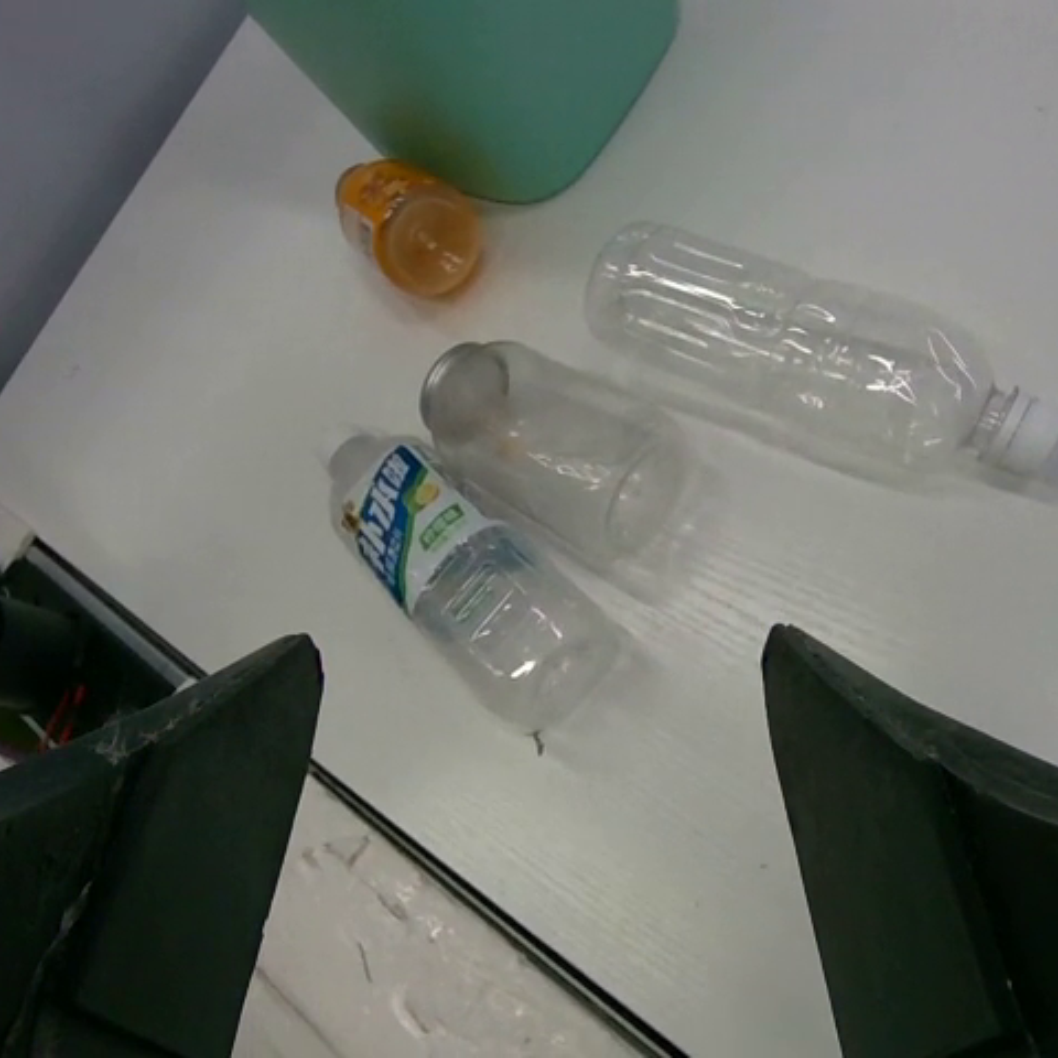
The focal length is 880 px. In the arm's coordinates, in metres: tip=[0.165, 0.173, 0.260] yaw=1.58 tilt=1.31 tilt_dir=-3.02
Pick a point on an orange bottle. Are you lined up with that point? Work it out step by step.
Orange bottle: pixel (402, 214)
Going straight down, the gripper lands at: (799, 802)
Gap right in the image: about -0.162 m
Gap up in the image: about 0.306 m
Image right, in the arm's axes = (cos(yaw), sin(yaw)) = (cos(1.58), sin(1.58)) = (-0.009, 1.000)
Image up, in the arm's axes = (-sin(yaw), cos(yaw)) = (-1.000, -0.009)
Move = gap right * image right + gap up * image up = -0.162 * (-0.009, 1.000) + 0.306 * (-1.000, -0.009) = (-0.305, -0.165) m
Target = tip + move = (0.165, 0.173) + (-0.305, -0.165) = (-0.140, 0.008) m
Length of the move = sqrt((-0.305)^2 + (-0.165)^2) = 0.347 m
Lined up (within 0.02 m)? 0.347 >= 0.02, so no
